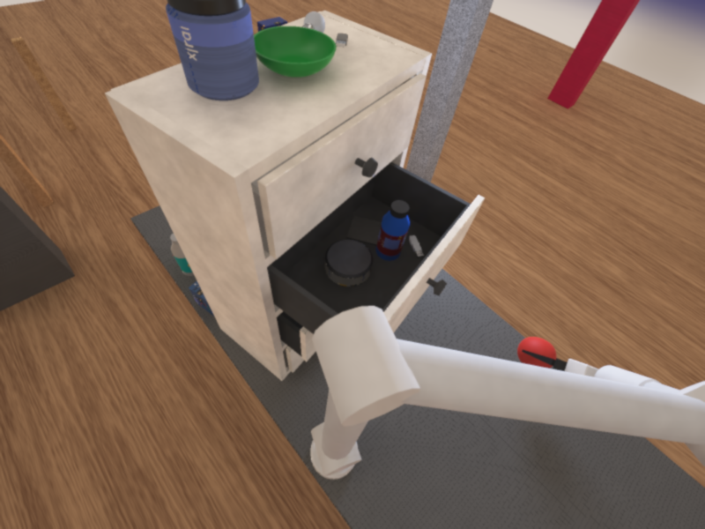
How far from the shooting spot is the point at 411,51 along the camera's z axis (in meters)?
0.526

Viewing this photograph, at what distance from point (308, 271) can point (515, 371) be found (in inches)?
15.01

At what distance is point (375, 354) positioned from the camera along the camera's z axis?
0.289 metres

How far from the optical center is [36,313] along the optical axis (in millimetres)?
1550

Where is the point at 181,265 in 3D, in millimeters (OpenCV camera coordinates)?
(-452, 4, 924)

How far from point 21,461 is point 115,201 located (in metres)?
1.303

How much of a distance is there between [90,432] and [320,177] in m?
1.472

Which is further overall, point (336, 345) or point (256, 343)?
point (256, 343)

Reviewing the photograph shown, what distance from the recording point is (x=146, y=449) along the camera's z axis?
1284mm

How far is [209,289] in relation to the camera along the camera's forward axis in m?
0.683

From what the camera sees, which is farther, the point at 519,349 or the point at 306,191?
the point at 519,349

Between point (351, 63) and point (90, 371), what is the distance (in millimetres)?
1596

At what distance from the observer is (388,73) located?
47.8 centimetres

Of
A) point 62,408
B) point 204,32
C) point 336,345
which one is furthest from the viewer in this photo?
point 62,408

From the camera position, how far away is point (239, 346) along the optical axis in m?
0.856

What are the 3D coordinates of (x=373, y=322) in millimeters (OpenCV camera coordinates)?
(18, 51, 310)

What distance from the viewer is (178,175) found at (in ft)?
1.343

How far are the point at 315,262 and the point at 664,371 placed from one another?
192.5 cm

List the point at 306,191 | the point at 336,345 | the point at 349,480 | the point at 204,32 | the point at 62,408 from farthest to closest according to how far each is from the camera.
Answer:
the point at 62,408, the point at 349,480, the point at 306,191, the point at 204,32, the point at 336,345

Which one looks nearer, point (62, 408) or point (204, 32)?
point (204, 32)

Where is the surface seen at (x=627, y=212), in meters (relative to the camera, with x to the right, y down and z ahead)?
(1.827, -0.349, 2.318)

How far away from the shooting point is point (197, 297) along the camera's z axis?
862 mm

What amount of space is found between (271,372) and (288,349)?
0.152 metres
